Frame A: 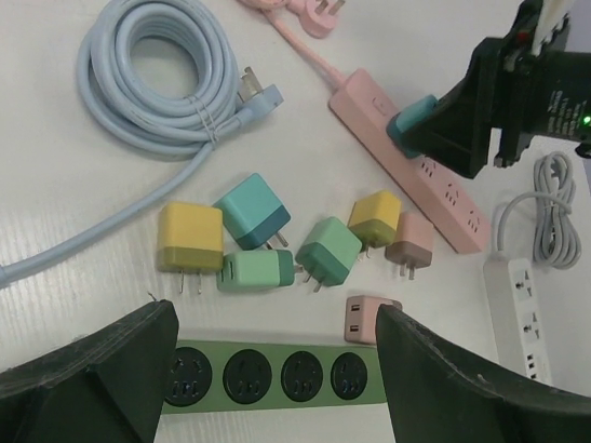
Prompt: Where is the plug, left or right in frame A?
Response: right

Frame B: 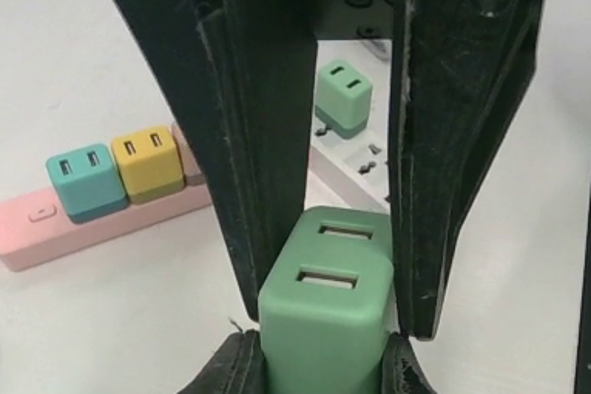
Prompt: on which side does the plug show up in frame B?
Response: left

